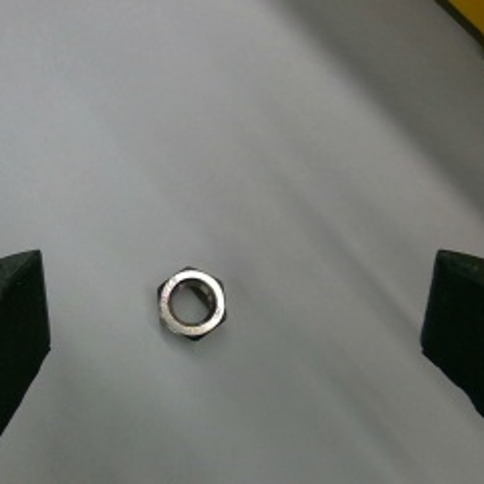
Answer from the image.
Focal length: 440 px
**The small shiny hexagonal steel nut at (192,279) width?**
around 2.2 cm

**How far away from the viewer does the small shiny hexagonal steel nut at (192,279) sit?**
around 14.1 cm

